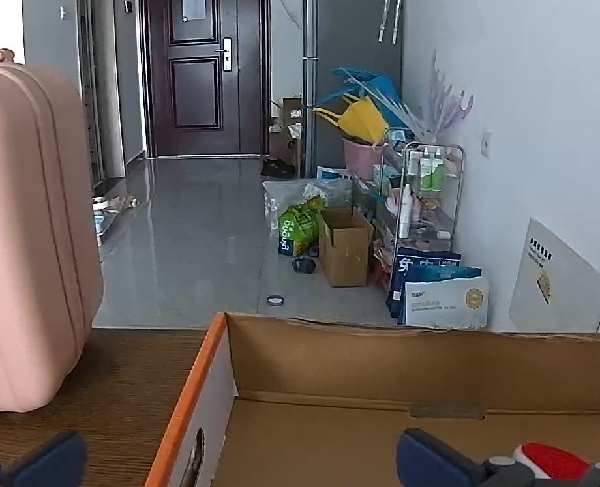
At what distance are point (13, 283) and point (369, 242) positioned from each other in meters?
1.89

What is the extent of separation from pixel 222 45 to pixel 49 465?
176.59 inches

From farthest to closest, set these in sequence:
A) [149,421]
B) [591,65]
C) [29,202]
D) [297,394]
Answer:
[591,65], [297,394], [149,421], [29,202]

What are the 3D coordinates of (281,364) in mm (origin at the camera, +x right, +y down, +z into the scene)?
(-12, 80, 315)

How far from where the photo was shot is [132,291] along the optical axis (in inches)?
83.21

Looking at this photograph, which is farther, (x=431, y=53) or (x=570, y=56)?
(x=431, y=53)

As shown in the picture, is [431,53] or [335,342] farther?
[431,53]

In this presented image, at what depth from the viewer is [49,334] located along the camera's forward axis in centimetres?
26.7

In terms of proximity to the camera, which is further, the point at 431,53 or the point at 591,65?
the point at 431,53

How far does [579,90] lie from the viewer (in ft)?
3.44

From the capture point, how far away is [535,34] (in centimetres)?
122.7

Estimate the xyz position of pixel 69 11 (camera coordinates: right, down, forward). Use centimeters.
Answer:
(-137.4, -151.7, 257.7)

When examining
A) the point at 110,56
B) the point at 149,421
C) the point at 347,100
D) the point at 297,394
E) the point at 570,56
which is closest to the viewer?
the point at 149,421

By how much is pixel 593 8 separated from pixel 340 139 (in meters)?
1.84

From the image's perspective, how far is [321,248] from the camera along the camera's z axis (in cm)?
227.8

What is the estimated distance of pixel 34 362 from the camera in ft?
0.86

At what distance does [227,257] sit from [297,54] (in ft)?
8.28

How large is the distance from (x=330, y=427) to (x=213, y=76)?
4.33 meters

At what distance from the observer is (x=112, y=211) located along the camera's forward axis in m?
2.81

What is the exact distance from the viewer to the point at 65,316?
11.38 inches

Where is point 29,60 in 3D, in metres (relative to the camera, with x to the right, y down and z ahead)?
(-1.342, -0.994, 2.111)

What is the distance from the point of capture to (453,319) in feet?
4.96

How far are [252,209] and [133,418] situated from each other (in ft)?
9.38
